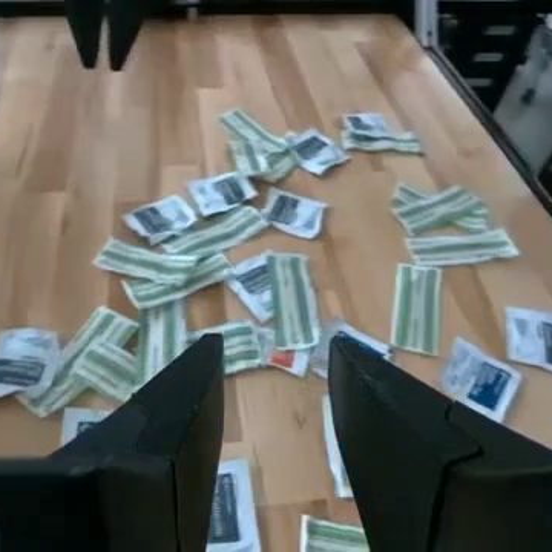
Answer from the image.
L/R offset to the white packet at <545, 335> from the tips? Answer in inches. Roughly is fine.
Around 9 inches right.
Is the green-and-white strip packet at <141, 262> right of the gripper or left of it?
Looks like left.
how far ahead of the gripper tips is the white packet at <545, 335> along its axis
Answer in inches. Roughly is fine.
The white packet at <545, 335>: 9 inches.
